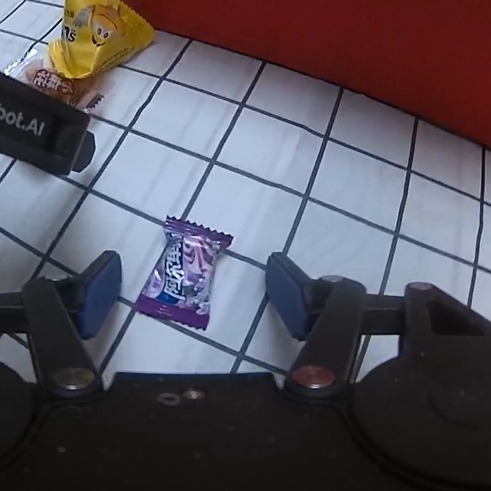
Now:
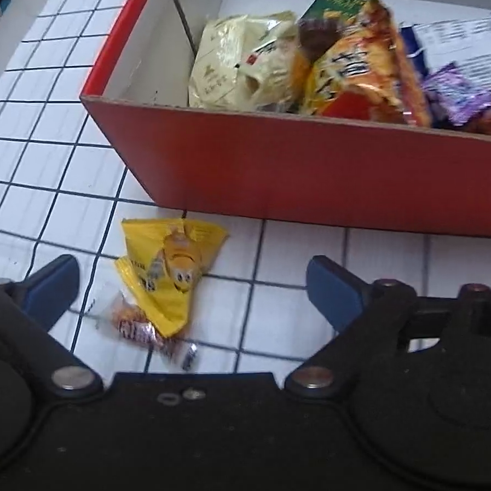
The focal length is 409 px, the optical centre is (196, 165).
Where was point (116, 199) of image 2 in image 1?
hidden
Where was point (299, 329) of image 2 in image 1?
[192, 123]
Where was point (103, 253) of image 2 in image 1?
[42, 40]
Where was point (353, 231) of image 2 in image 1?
[269, 67]
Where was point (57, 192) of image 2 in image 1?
[25, 0]
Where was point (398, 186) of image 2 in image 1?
out of view
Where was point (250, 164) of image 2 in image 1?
out of view
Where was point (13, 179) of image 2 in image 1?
out of view
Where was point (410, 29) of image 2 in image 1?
out of view
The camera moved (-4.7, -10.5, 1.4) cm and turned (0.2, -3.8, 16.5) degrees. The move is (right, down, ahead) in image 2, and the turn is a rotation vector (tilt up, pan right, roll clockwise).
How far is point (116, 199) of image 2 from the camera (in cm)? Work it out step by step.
In image 1: hidden, so can't triangulate
Estimated depth ~ 25.8 cm
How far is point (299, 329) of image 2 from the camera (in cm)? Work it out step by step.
In image 1: (192, 123)
Lens distortion: too large to triangulate
Estimated depth ~ 19.3 cm
